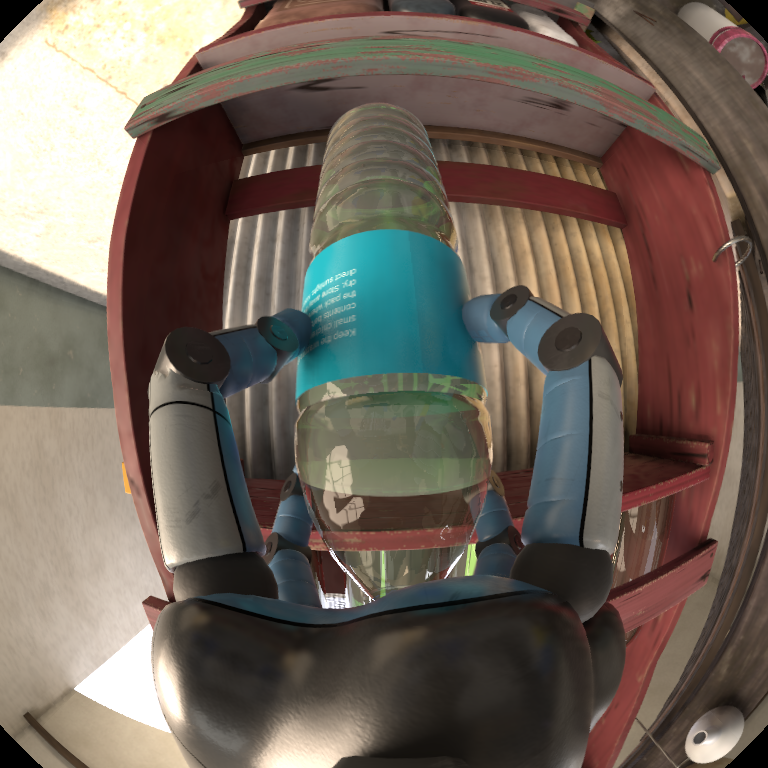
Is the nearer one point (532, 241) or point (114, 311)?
point (114, 311)

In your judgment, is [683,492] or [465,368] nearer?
[465,368]

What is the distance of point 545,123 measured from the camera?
0.825ft

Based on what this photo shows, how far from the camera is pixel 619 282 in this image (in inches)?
13.62

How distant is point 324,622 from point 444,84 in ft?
1.34

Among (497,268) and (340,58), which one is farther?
(497,268)

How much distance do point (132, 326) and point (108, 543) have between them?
2.52 m

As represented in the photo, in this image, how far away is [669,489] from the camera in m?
0.18

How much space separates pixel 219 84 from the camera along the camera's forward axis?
117 mm

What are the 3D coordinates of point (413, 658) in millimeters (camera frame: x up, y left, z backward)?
(-25, -3, -20)

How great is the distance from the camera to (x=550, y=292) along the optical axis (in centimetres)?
35.0

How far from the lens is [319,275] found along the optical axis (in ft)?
0.39

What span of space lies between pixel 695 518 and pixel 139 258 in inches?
22.06

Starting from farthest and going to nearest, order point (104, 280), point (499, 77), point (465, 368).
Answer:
point (104, 280) > point (499, 77) > point (465, 368)

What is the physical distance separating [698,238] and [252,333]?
39.4 centimetres

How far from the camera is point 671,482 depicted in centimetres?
17.8

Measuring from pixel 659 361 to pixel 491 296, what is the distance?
0.33 m

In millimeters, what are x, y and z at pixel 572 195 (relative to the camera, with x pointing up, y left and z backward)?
(230, -230, -280)

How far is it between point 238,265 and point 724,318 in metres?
0.56

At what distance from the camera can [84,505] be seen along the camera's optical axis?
1267 millimetres

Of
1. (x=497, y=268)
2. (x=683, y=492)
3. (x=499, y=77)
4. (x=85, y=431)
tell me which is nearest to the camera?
(x=499, y=77)

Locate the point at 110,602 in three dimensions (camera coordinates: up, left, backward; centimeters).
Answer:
(-159.2, 199.3, -120.1)

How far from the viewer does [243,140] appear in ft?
0.92
